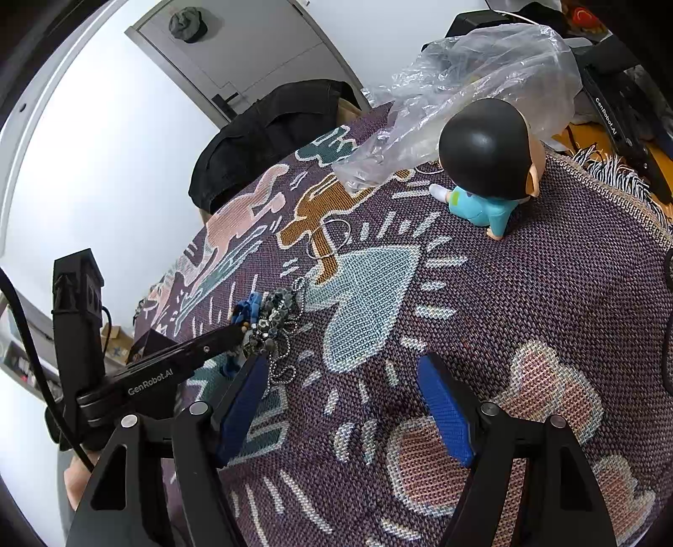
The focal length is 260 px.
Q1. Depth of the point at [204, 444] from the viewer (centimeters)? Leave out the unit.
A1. 5.7

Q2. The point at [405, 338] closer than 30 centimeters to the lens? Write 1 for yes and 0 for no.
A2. 1

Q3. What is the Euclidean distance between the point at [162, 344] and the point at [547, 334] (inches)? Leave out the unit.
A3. 15.3

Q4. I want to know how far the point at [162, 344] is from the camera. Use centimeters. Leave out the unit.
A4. 27.9

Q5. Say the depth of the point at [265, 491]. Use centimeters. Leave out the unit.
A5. 13.7

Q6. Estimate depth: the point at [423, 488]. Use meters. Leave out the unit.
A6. 0.097

